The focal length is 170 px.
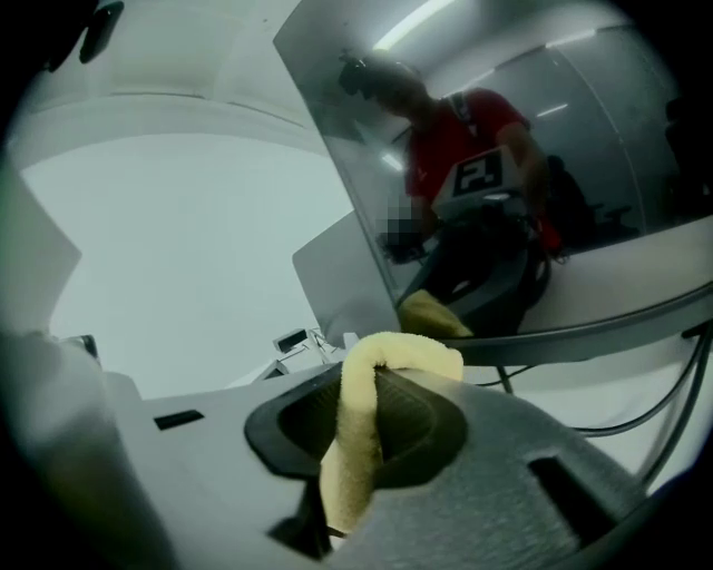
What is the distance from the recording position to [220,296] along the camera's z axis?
0.85 meters

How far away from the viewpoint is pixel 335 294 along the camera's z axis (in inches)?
12.99

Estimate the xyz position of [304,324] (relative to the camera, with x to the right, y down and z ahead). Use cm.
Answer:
(-38.5, 31.9, 117.7)

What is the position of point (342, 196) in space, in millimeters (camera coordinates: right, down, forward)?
(-189, -1087, 2019)

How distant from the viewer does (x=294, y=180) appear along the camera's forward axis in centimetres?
151.6

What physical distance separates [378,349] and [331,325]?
29.0 cm

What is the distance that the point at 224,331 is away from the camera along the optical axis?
2.650ft

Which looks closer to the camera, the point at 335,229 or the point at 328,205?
the point at 335,229

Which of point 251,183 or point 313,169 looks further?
point 313,169

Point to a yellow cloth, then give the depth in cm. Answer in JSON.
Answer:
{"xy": [363, 430], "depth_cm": 7.8}

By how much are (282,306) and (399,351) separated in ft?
3.83

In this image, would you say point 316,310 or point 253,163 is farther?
point 253,163

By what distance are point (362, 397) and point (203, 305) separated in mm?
1131

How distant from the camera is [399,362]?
0.278 ft

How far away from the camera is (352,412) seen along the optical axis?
0.08 meters

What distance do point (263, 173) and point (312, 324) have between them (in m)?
1.42

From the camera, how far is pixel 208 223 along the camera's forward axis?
87.6cm

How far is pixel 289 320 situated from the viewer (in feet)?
3.64
